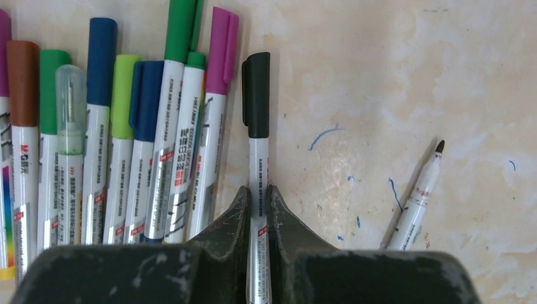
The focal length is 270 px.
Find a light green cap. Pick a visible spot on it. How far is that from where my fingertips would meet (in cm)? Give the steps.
Where the fingertips would meet: pixel (261, 191), depth ≈ 14.9 cm
Light green cap: pixel (125, 60), depth ≈ 13.2 cm
Ahead = object depth − fingertip depth = 13.2 − 14.9 = -1.7 cm
Right of the fingertips ≈ -6.6 cm
Down from the fingertips ≈ -6.6 cm
Total distance = √(ahead² + right² + down²) = √((-1.7)² + (-6.6)² + (-6.6)²) = 9.5 cm
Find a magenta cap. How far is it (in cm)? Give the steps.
Pixel: (224, 28)
Edges: (210, 49), (236, 52)
Size in pixels = √((236 − 210)² + (52 − 49)²) = 26 px
True size ≈ 1.3 cm
Distance from the camera = focal length × true size / size in pixels = 270 × 1.3 / 26 = 13.5 cm
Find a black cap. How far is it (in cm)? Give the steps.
Pixel: (256, 66)
Edges: (256, 53), (256, 137)
Size in pixels = 137 − 53 = 84 px
True size ≈ 4.1 cm
Distance from the camera = focal length × true size / size in pixels = 270 × 4.1 / 84 = 13.2 cm
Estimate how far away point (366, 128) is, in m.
0.148
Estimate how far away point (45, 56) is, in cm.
13.1
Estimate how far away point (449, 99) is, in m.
0.146
